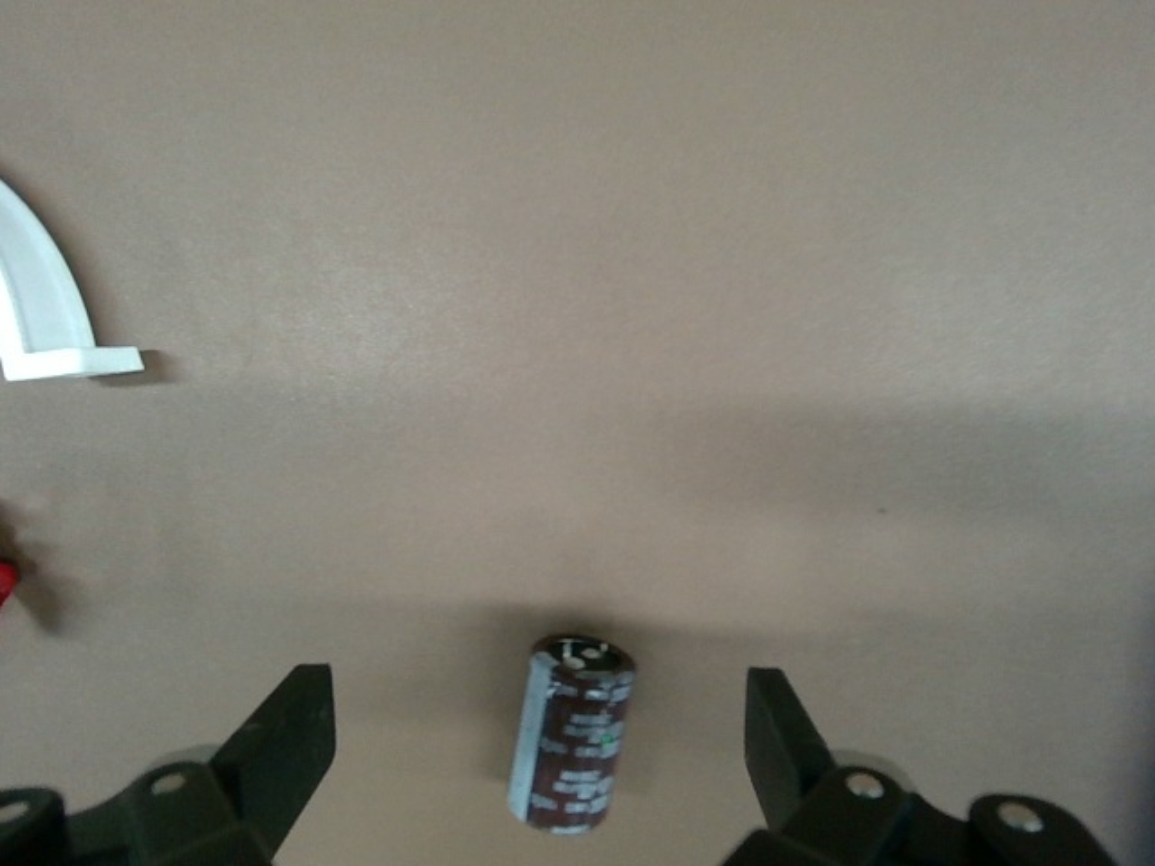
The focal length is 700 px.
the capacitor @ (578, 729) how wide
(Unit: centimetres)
2.9 cm or so.
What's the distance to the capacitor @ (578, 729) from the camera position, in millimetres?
It's 186 mm away.
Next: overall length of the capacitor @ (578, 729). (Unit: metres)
About 0.052 m.
